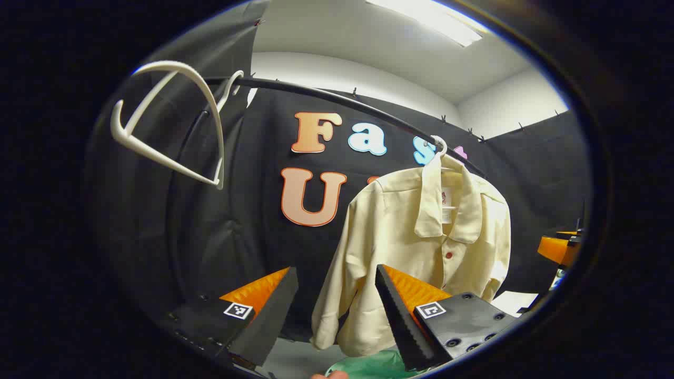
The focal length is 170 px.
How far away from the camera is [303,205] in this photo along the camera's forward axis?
76.1 centimetres

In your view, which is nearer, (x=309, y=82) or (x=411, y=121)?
(x=411, y=121)

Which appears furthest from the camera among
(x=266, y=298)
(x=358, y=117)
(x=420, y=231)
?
(x=358, y=117)

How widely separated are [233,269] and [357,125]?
1.10 meters

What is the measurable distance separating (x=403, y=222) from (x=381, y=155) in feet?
2.10

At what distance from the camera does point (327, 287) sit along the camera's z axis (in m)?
0.33

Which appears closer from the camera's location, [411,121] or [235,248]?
[235,248]

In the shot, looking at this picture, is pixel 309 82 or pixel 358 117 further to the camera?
pixel 309 82

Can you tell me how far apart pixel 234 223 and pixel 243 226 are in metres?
0.05

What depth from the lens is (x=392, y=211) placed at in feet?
1.11

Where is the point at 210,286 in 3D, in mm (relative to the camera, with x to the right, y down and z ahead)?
(-535, 457, 453)

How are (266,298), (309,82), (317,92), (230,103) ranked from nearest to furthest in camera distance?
(266,298)
(317,92)
(230,103)
(309,82)

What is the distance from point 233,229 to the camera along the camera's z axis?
27.21 inches

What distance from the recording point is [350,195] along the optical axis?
2.570 feet

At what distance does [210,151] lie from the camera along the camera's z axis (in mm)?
575

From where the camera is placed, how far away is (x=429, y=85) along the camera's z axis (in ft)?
5.49

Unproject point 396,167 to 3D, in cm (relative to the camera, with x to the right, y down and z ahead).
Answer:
(33.1, -15.5, 86.7)

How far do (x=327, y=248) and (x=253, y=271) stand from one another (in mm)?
402

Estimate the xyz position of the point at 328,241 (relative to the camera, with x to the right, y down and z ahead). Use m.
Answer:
(-0.034, 0.250, 0.726)

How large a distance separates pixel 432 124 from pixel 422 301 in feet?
4.09

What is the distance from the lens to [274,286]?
3.86 inches

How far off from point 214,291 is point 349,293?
24.64 inches

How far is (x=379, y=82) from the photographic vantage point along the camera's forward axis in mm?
1507
